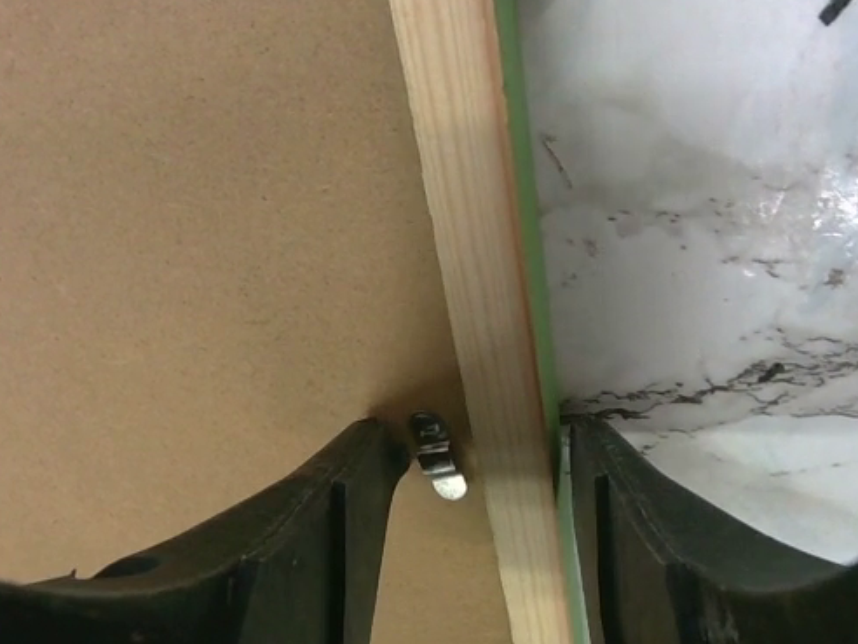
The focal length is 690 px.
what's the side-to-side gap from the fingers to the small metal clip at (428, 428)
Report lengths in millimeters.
left: 12 mm

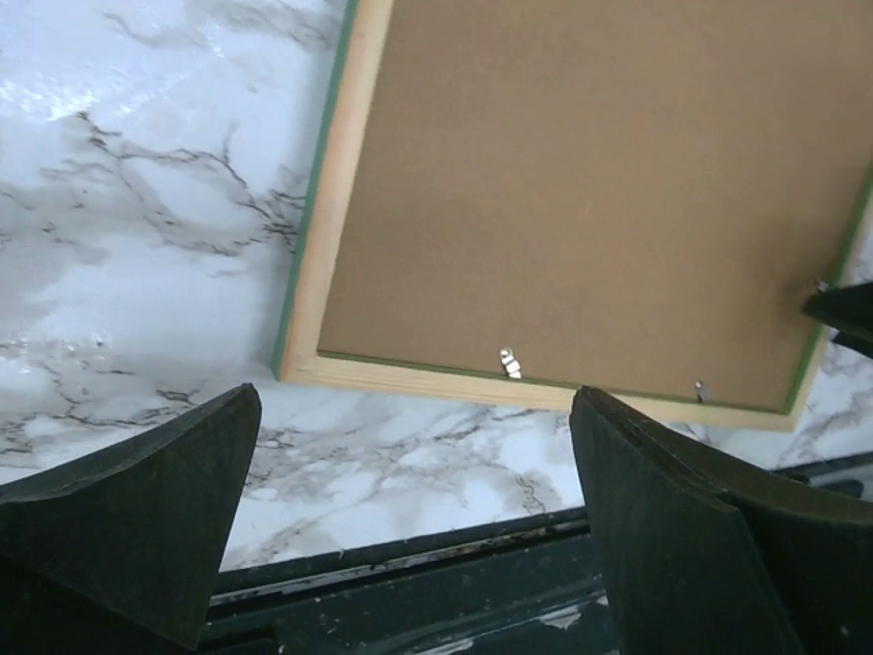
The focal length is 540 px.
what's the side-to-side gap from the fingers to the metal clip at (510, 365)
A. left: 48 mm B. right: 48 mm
B

